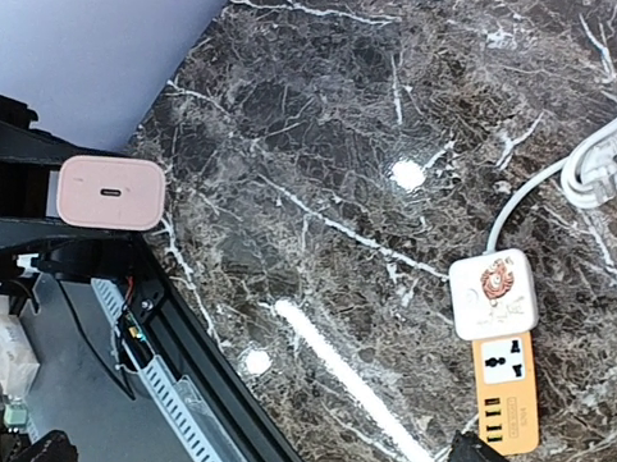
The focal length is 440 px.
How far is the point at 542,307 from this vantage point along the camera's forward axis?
338 millimetres

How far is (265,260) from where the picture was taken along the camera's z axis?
48.2 cm

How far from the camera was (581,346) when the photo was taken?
31.5 cm

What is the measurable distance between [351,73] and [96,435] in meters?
0.622

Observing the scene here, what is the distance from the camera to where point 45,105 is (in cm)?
56.2

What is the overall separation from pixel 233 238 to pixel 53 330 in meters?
0.424

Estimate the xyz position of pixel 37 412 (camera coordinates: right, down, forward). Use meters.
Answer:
(-0.497, 0.341, 0.659)

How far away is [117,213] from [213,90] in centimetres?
46.4

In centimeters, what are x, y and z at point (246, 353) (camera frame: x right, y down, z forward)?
(-6.8, 13.6, 47.0)

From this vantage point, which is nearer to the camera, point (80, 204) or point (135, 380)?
point (80, 204)

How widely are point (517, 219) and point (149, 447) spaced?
1.702 ft

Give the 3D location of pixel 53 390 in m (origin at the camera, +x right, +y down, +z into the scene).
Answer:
(-0.442, 0.282, 0.642)

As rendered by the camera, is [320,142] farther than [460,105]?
Yes

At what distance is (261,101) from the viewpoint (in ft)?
1.737

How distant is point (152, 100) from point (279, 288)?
16.99 inches

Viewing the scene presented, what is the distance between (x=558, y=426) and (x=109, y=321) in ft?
1.912

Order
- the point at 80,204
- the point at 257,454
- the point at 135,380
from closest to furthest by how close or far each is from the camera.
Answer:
the point at 80,204
the point at 257,454
the point at 135,380

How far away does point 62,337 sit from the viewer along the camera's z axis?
0.648 metres

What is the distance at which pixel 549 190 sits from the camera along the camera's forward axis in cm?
35.2

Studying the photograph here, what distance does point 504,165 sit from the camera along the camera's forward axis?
376 mm

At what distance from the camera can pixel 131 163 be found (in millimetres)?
158

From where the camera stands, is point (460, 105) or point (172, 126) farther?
point (172, 126)

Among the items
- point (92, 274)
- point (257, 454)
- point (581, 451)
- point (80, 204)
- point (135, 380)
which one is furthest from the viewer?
point (135, 380)
